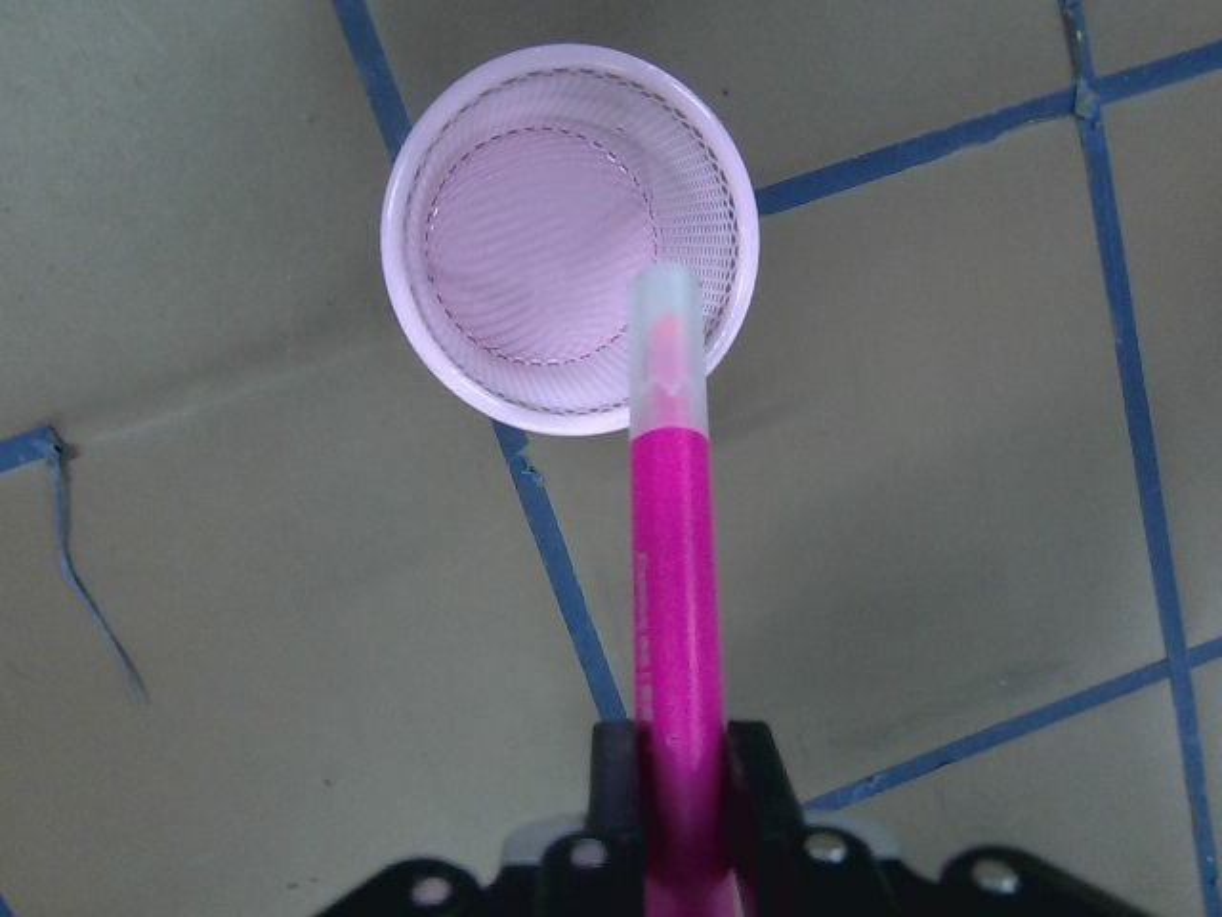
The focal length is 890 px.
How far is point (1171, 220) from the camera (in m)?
0.340
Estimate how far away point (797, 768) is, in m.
0.369
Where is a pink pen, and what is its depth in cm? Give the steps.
Pixel: (680, 717)
Opposite edges: (634, 593), (714, 589)
Size in the image = √((714 - 634)² + (593 - 589)²) = 80 px
Real size ≈ 1.4 cm
Distance = focal length × real size / size in the image = 890 × 1.4 / 80 = 15.6 cm
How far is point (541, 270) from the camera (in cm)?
30.0
